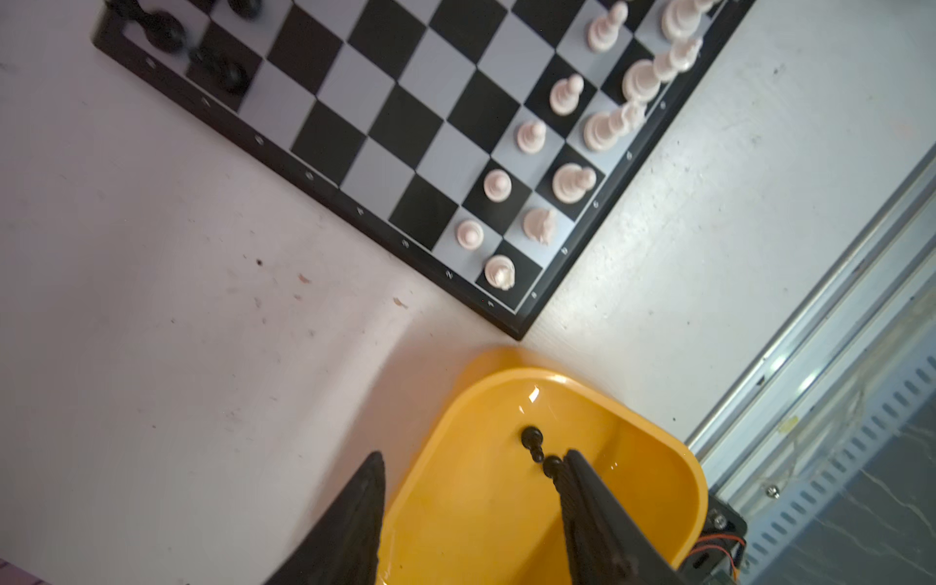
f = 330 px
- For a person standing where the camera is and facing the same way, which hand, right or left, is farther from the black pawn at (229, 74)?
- right
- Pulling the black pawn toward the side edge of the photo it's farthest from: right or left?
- right
